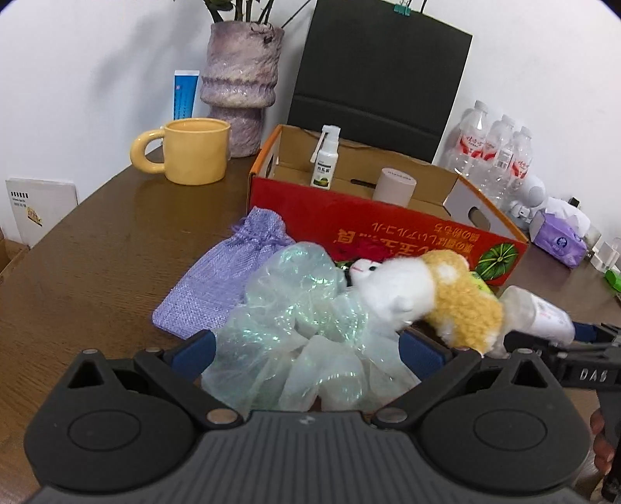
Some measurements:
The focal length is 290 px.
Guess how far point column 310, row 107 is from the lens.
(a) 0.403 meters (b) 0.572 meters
(a)
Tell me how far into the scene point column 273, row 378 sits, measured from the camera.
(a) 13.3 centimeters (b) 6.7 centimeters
(a)
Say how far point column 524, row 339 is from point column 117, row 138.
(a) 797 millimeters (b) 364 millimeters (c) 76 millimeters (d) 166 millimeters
(a)
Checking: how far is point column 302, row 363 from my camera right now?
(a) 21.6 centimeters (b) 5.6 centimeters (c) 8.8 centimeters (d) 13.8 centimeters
(d)
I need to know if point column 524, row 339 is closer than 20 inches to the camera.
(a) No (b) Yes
(b)
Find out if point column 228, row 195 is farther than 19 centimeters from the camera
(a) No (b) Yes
(b)
